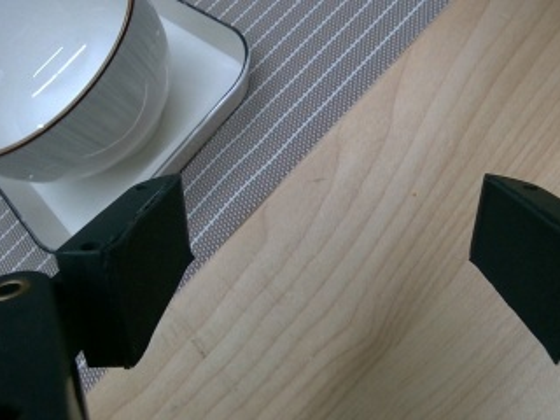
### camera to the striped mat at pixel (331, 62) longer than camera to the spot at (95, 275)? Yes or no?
Yes.

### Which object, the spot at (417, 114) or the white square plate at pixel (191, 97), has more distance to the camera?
The white square plate at pixel (191, 97).

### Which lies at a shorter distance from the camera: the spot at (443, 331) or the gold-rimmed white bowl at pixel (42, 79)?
The spot at (443, 331).

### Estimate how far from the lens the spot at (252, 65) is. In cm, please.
Approx. 22.2cm.

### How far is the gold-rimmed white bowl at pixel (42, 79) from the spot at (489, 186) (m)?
Approx. 0.238m.

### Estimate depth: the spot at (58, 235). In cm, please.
Approx. 21.2cm.

